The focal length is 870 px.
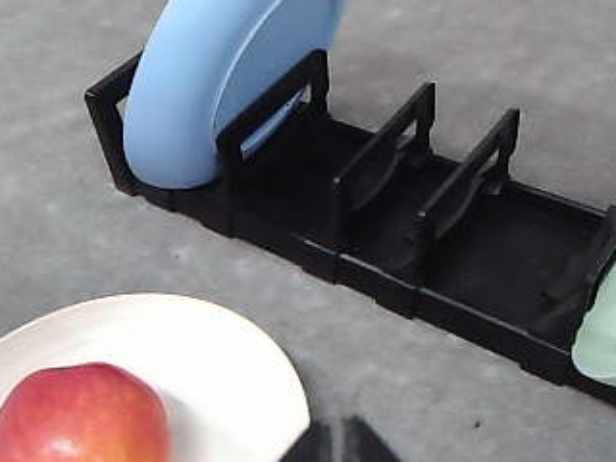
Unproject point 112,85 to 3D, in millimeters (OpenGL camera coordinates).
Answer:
(-120, 90, -542)

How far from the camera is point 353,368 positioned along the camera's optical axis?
46.5 centimetres

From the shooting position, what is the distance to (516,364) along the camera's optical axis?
455mm

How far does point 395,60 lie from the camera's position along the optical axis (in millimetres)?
666

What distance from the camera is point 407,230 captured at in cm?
52.0

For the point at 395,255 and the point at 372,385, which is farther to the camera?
the point at 395,255

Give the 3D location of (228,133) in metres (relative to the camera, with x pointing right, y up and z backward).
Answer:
(-0.045, 0.055, -0.496)

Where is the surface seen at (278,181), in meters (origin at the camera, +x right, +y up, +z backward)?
(-0.019, 0.032, -0.562)

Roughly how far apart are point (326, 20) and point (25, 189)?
0.237m

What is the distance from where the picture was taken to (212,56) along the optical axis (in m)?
0.444

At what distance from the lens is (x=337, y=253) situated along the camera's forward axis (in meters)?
0.494

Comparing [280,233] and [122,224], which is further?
[122,224]

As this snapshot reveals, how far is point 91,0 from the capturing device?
2.569 ft

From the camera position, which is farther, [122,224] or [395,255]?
[122,224]

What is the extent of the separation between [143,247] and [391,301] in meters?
0.166

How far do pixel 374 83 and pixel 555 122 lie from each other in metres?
0.137

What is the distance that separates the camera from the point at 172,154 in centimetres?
48.6

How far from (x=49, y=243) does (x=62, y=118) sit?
13.5 centimetres

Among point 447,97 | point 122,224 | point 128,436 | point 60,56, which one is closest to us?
point 128,436

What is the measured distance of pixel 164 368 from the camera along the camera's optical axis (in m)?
0.472

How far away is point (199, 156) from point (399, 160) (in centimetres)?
12.7

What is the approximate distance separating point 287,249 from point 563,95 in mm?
240

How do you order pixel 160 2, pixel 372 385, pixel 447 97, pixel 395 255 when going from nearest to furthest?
pixel 372 385 → pixel 395 255 → pixel 447 97 → pixel 160 2
